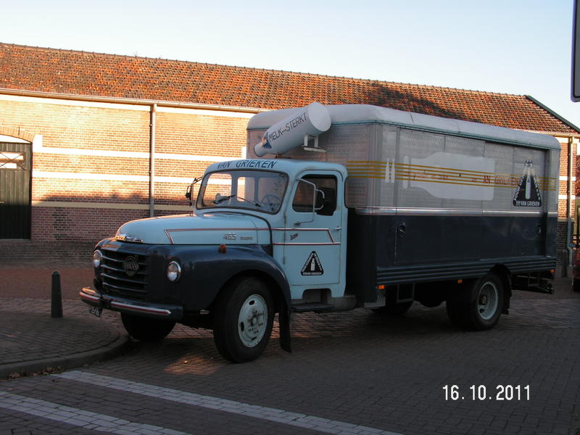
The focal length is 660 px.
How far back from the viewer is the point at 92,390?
6.24 meters

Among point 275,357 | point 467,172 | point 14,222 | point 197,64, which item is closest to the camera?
point 275,357

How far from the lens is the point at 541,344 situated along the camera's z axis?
30.5ft

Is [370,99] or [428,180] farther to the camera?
[370,99]

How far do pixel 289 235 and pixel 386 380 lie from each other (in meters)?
2.16

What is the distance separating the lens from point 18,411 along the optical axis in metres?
5.48

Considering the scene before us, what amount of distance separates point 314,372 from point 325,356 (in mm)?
943

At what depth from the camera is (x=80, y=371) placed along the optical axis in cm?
700

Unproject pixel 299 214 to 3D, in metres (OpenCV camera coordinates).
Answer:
(0.12, -0.04, 8.23)

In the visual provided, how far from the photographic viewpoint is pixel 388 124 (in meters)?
8.70

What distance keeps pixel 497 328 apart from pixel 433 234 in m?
2.34

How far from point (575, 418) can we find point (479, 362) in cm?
227

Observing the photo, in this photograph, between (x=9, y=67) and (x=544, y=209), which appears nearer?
(x=544, y=209)

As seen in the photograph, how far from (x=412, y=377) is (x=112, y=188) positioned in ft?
51.5

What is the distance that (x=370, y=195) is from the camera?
340 inches

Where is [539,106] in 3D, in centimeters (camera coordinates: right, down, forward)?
(1066, -475, 2816)

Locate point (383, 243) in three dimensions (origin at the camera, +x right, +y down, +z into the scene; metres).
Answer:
(1.25, 0.35, 8.77)

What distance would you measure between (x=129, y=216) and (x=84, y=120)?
3.29 m

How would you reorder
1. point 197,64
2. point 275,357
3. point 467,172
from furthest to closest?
point 197,64
point 467,172
point 275,357

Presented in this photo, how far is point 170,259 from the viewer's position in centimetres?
710

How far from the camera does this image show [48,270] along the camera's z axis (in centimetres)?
1784

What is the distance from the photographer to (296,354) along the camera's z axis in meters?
8.22

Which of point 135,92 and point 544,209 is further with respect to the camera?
point 135,92
